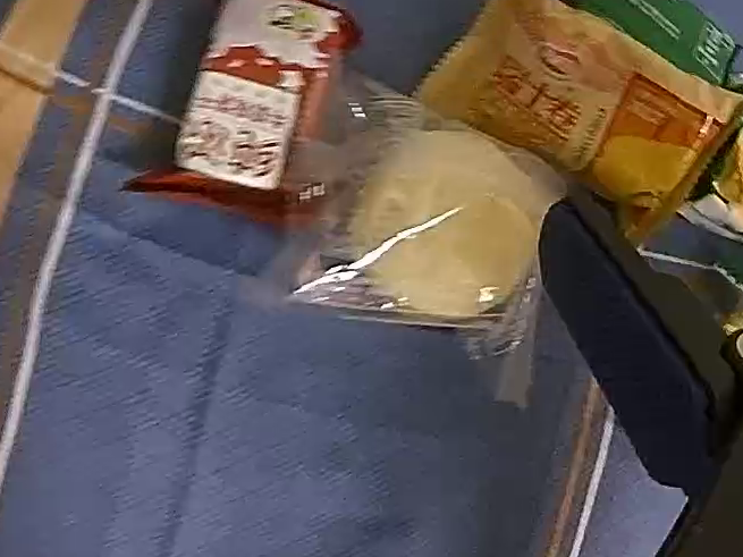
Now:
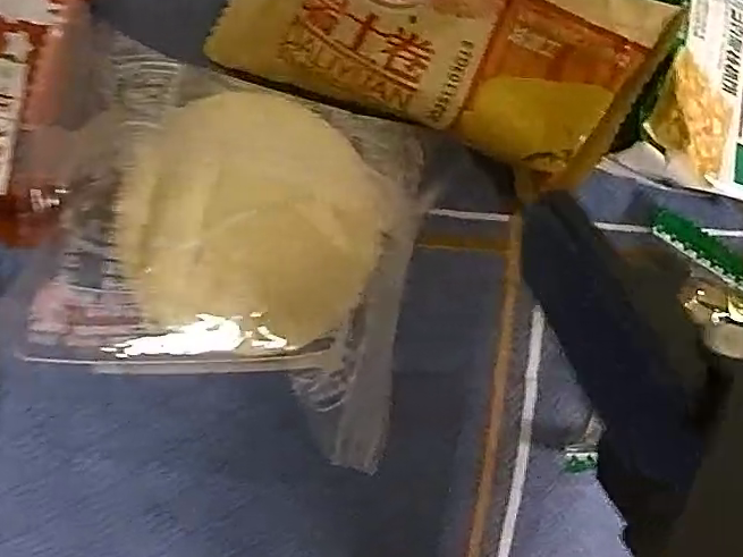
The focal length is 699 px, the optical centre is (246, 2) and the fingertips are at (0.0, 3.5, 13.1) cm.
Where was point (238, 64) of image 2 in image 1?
[441, 110]
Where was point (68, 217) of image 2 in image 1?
[328, 208]
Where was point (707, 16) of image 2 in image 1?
out of view
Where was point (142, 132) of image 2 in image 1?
[391, 149]
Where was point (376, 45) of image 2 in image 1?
[543, 105]
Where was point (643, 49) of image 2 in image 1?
[719, 124]
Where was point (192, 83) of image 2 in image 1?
[427, 119]
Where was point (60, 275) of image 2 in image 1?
[317, 250]
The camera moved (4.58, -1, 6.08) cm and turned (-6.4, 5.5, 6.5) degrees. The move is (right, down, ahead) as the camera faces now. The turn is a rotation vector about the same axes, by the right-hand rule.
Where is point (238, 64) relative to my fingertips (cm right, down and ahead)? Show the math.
Match in image 1: (441, 110)
Lens distortion: small
Without the rotation = (441, 110) rotated by (6.4, -5.5, -6.5) degrees = (375, 11)
Disparity in x = 375 - 238 = 137 px
Pixels from centre = 375 - 246 = 129 px
Depth = (focal length * move right - pixels from centre * move ahead) / disparity = (699 * 4.58 - 129 * 6.08) / 137 = (3201.42 - 784.32) / 137 = 2417.1 / 137 = 17.6 cm
Right of the camera = (x - centre x) * depth / focal length = (238 - 246) * 17.6 / 699 = -0.2 cm
Down from the camera = (y - centre y) * depth / focal length = (64 - 2) * 17.6 / 699 = 1.6 cm
Offset = (right, down, depth) - fingertips = (-0.2, 1.6, 17.6) - (0.0, 3.5, 13.1) = (-0.2, -1.9, 4.5) cm
Between the fingers? no
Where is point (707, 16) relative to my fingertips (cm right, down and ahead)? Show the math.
Match in image 1: out of view, so can't triangulate
Depth ≈ 16.7 cm
Right of the camera ≈ 13.1 cm
Down from the camera ≈ 0.4 cm
Offset = (right, down, depth) - fingertips = (13.1, 0.4, 16.7) - (0.0, 3.5, 13.1) = (13.1, -3.1, 3.6) cm
Between the fingers? no
